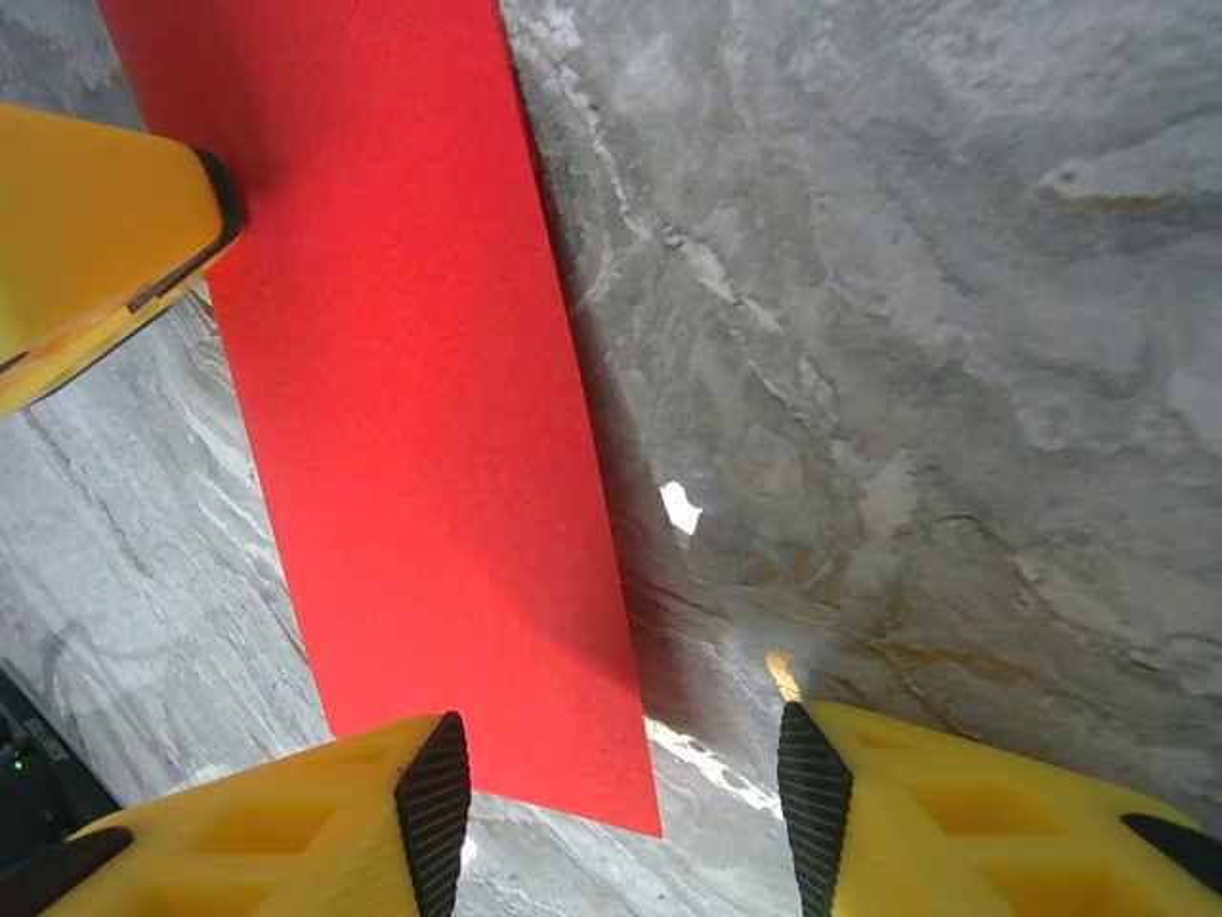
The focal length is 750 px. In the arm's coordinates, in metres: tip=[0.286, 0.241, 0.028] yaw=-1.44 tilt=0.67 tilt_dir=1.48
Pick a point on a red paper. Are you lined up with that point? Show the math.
Red paper: at (392, 316)
Going straight down, the gripper lands at: (688, 683)
Error right in the picture ≈ -0.055 m
Error up in the picture ≈ 0.049 m
Picture right, in the arm's axes = (cos(yaw), sin(yaw)) = (cos(-1.44), sin(-1.44)) = (0.130, -0.991)
Picture up, in the arm's axes = (-sin(yaw), cos(yaw)) = (0.991, 0.130)
Move = error right × picture right + error up × picture up = -0.055 × (0.130, -0.991) + 0.049 × (0.991, 0.130) = (0.041, 0.061) m
Goal = tip + move = (0.286, 0.241) + (0.041, 0.061) = (0.327, 0.302) m
Length of the move = √(0.041² + 0.061²) = 0.073 m
Lined up (within 0.02 m)? 0.073 ≥ 0.02, so no
